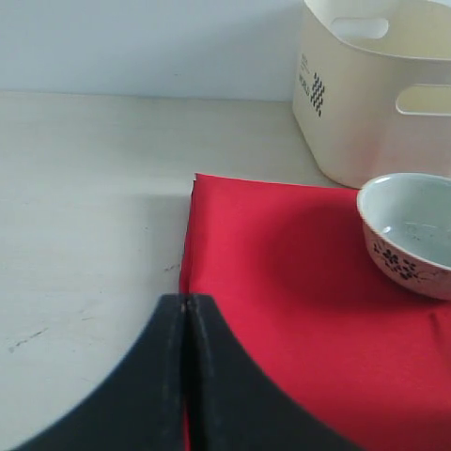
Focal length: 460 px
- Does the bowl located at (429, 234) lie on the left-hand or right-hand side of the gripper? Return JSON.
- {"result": "right"}
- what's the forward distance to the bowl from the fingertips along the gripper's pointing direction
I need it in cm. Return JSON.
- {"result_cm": 24.1}
